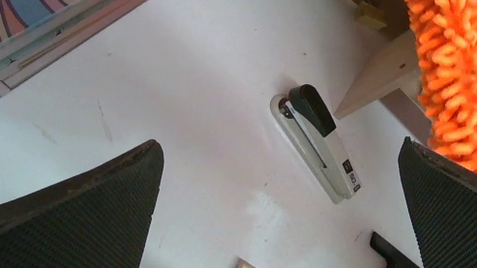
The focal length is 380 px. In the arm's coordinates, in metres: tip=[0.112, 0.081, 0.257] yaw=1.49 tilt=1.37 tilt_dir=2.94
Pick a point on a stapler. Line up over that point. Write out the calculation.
Stapler: pixel (300, 112)
Where the gripper would land: (135, 229)
Gap right in the image: about 0.153 m
Gap up in the image: about 0.137 m
Image right, in the arm's axes = (cos(yaw), sin(yaw)) = (cos(1.49), sin(1.49)) = (0.081, 0.997)
Image up, in the arm's axes = (-sin(yaw), cos(yaw)) = (-0.997, 0.081)
Move = gap right * image right + gap up * image up = 0.153 * (0.081, 0.997) + 0.137 * (-0.997, 0.081) = (-0.124, 0.164) m
New position = tip + move = (0.112, 0.081) + (-0.124, 0.164) = (-0.012, 0.245) m
Length of the move = sqrt((-0.124)^2 + 0.164^2) = 0.206 m
Lined up to begin with (within 0.02 m)? 0.206 >= 0.02, so no
